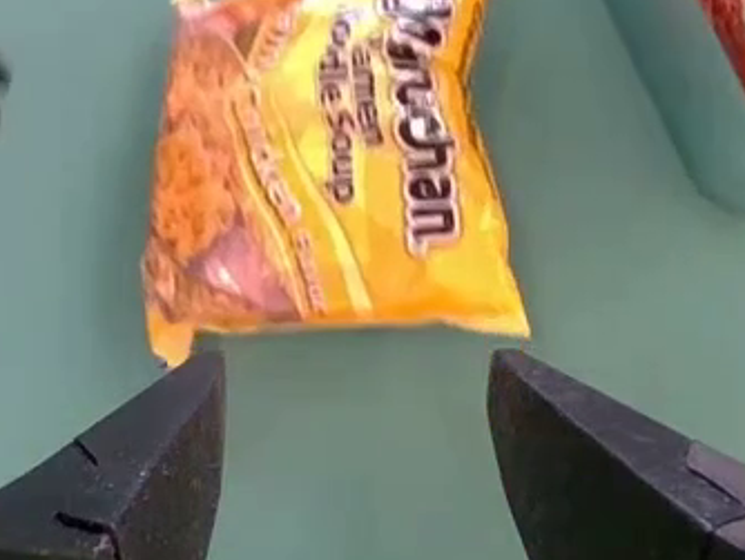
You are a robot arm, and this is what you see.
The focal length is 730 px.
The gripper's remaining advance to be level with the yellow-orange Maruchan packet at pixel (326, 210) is 103 millimetres.
